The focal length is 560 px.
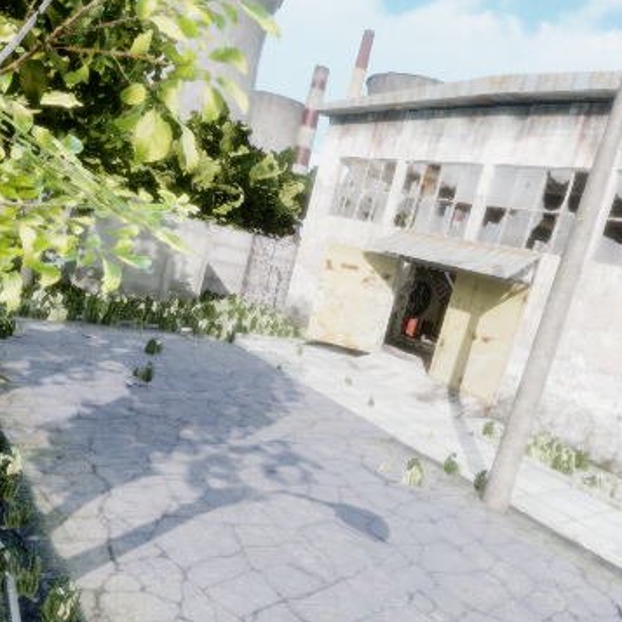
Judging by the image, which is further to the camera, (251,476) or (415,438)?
(415,438)

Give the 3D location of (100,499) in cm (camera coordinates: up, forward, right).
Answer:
(-254, 736, -283)

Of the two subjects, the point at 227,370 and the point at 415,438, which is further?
the point at 227,370

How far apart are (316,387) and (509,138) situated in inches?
411

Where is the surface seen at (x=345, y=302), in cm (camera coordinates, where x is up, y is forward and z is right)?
(30, 2173, 135)

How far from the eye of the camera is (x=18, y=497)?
6919 millimetres

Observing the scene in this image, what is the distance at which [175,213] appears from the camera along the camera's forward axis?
1155 inches

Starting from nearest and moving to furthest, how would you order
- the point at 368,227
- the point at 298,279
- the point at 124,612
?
the point at 124,612 → the point at 368,227 → the point at 298,279

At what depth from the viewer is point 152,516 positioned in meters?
7.25

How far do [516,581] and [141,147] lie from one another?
8.16 metres

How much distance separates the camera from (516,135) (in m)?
18.4

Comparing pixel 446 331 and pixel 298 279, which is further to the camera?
pixel 298 279

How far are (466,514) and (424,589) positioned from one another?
9.83ft

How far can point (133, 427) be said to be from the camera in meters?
9.99

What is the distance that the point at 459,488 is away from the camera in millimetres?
11023

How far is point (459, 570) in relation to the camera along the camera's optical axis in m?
7.85

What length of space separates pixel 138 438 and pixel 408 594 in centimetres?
519

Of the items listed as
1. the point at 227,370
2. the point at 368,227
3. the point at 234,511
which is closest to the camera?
the point at 234,511

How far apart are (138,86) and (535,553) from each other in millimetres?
9399

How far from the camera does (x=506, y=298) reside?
706 inches

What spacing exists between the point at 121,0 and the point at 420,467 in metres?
8.96

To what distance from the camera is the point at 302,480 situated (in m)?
9.57

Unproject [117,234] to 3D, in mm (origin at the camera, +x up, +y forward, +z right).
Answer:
(343, 2534, -878)
